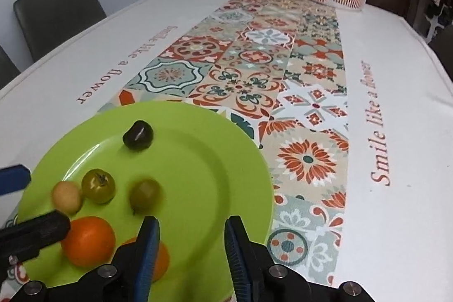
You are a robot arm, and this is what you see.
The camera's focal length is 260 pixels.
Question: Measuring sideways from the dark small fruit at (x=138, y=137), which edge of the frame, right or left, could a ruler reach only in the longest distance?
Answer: Right.

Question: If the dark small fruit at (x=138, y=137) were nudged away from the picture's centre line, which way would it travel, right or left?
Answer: Left.

